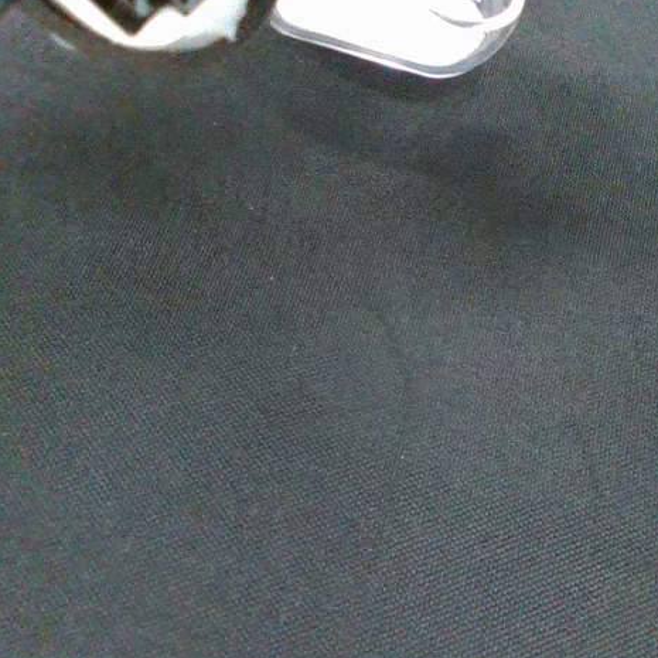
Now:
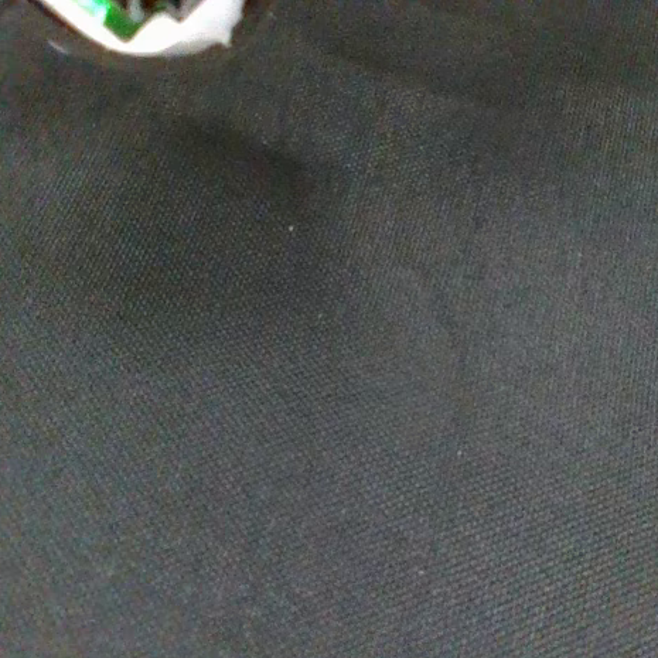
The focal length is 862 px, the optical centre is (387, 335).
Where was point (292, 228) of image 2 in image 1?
[272, 278]
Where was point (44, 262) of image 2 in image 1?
[74, 306]
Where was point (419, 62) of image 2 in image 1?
[377, 142]
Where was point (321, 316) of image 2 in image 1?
[295, 348]
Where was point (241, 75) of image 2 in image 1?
[232, 153]
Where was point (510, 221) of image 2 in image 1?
[448, 272]
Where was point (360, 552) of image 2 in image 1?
[322, 534]
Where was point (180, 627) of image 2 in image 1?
[181, 591]
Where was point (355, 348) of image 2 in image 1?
[322, 374]
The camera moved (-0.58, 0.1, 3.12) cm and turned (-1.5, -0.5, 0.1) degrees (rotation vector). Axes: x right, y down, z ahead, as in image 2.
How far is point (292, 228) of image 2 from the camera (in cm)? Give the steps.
Same point in image 1: (272, 278)
Lens distortion: small
With the camera's turn undone = (272, 278) rotated by (1.5, 0.5, -0.1) degrees = (279, 256)
Disparity in y = 256 - 228 = 28 px
Pixels from centre = 256 - 335 = -79 px
Depth = (focal length · move down - pixels from centre · move ahead) / disparity = (862 · 0.1 - (-79) · 3.12) / 28 = (86.2 - (-246.48)) / 28 = 332.68 / 28 = 11.9 cm
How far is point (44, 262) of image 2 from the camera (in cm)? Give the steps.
Same point in image 1: (74, 306)
Lens distortion: small
With the camera's turn undone = (74, 306) rotated by (1.5, 0.5, -0.1) degrees = (82, 284)
Disparity in x = 82 - 44 = 38 px
Pixels from centre = 82 - 387 = -305 px
Depth = (focal length · move right - pixels from centre · move ahead) / disparity = (862 · (-0.58) - (-305) · 3.12) / 38 = (-499.96 - (-951.6)) / 38 = 451.64 / 38 = 11.9 cm
